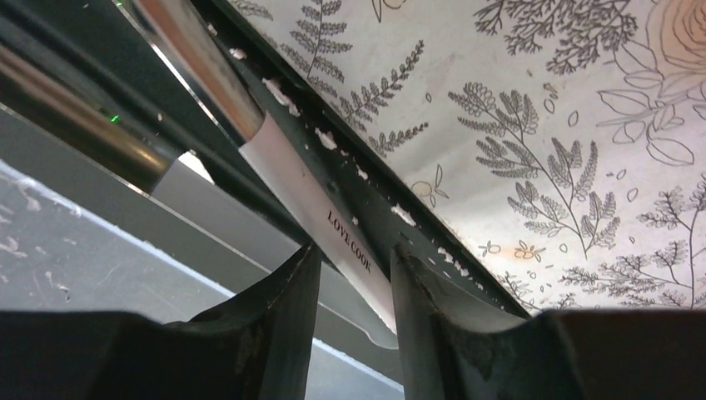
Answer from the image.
- How far is the point at x=415, y=327 located from the point at x=547, y=162? Give it in cm. A rough figure will do. Reply in plain English.
- Close to 9 cm.
- How far is the point at x=687, y=57 from me, looking through this camera? Give it in cm. A rough figure will do. Reply in plain English.
- About 10 cm.
- Of the point at x=205, y=272 and the point at x=415, y=327, which lies nearer to the camera? Reply in plain English.
- It's the point at x=415, y=327.
